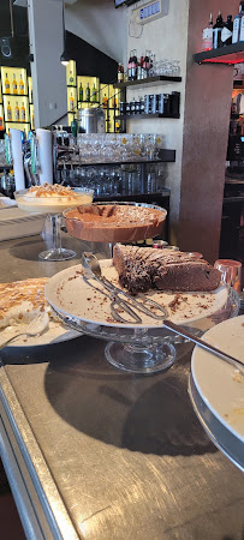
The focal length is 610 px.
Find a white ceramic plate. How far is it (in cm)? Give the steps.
Position in the image: (100, 305)
Edge pixels: (45, 293), (220, 307)
Size in pixels = sqrt((220 - 45)**2 + (307 - 293)**2) = 176 px
Real size ~ 29.9 cm
Depth = focal length * real size / size in pixels = 610 * 29.9 / 176 = 103.6 cm
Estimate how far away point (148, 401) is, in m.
0.987
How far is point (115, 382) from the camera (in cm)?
104.0
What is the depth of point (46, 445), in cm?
90.6
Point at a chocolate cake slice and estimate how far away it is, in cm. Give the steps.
Position in the image: (162, 270)
Edge pixels: (113, 263), (219, 277)
Size in pixels = sqrt((219 - 113)**2 + (277 - 263)**2) = 107 px
Real size ~ 19.1 cm
Depth = focal length * real size / size in pixels = 610 * 19.1 / 107 = 108.9 cm
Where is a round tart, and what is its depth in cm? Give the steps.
Position in the image: (114, 222)
Edge pixels: (66, 222), (164, 221)
Size in pixels = sqrt((164 - 66)**2 + (222 - 221)**2) = 98 px
Real size ~ 24.0 cm
Depth = focal length * real size / size in pixels = 610 * 24.0 / 98 = 149.4 cm
